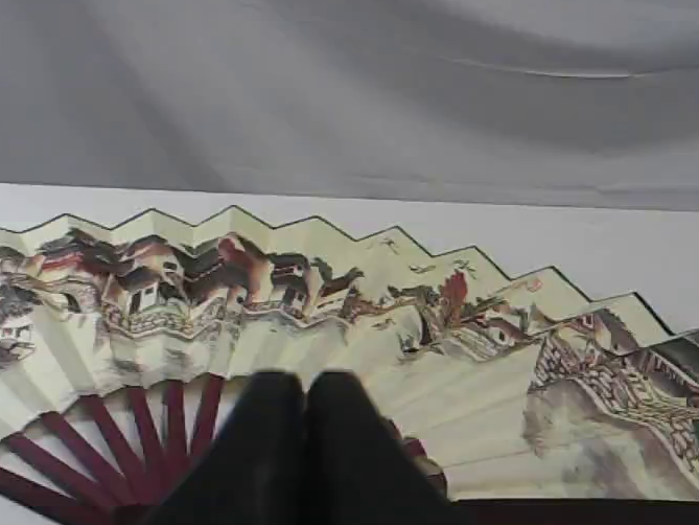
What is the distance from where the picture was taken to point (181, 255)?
1.919 feet

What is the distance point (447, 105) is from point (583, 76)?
0.680ft

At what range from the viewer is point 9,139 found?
4.631ft

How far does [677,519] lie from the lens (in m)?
0.409

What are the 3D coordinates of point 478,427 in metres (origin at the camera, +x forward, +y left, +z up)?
(0.441, -0.058, -0.075)

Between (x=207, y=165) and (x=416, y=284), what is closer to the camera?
(x=416, y=284)

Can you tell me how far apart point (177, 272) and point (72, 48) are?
907mm

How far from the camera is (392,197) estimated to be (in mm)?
1496

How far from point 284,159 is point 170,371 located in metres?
0.998

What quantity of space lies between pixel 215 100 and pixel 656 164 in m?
0.692

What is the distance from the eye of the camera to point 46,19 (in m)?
1.339

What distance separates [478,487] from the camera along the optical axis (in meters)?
0.404

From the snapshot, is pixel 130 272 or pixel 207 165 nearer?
pixel 130 272

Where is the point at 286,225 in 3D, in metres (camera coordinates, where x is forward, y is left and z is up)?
(0.636, 0.042, 0.025)

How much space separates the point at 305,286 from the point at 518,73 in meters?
0.958

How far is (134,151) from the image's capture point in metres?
1.430

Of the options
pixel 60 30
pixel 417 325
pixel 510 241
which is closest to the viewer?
pixel 417 325

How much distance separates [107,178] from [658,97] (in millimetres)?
855

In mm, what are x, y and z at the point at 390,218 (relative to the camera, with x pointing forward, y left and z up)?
(667, -29, 31)

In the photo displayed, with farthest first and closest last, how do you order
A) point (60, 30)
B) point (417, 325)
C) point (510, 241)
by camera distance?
point (60, 30) → point (510, 241) → point (417, 325)

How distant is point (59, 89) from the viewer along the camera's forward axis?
1.383m

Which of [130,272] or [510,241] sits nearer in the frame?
[130,272]

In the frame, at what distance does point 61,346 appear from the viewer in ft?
1.618
